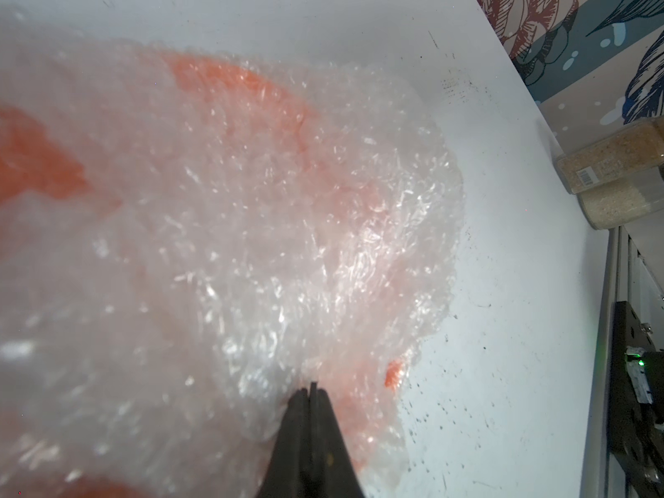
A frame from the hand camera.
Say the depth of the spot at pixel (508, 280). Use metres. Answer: Approximately 0.244 m
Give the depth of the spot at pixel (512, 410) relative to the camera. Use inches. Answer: Approximately 7.8 in
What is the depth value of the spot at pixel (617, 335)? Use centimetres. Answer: Approximately 33.5 cm
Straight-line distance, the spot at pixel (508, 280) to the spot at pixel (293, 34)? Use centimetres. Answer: Approximately 23.6 cm
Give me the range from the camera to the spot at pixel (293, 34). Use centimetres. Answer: Approximately 16.8 cm
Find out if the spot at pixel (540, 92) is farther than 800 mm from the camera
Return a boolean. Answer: False
